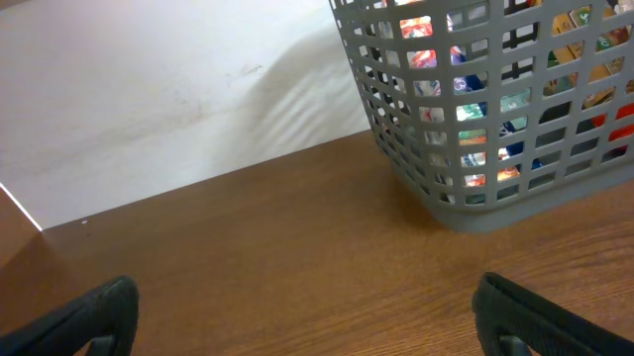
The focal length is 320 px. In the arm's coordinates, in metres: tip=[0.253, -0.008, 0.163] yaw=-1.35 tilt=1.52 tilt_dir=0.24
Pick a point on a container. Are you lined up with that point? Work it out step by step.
Container: at (435, 202)
Spot straight below the gripper: below the image
Gap right in the image: about 0.089 m
Gap up in the image: about 0.211 m
Image right, in the arm's axes = (cos(yaw), sin(yaw)) = (cos(-1.35), sin(-1.35)) = (0.219, -0.976)
Image up, in the arm's axes = (-sin(yaw), cos(yaw)) = (0.976, 0.219)
Move = gap right * image right + gap up * image up = 0.089 * (0.219, -0.976) + 0.211 * (0.976, 0.219) = (0.225, -0.041) m
Target = tip + move = (0.253, -0.008) + (0.225, -0.041) = (0.478, -0.049) m
Distance to move = sqrt(0.225^2 + (-0.041)^2) = 0.229 m
Lined up (within 0.02 m)? 0.229 >= 0.02, so no
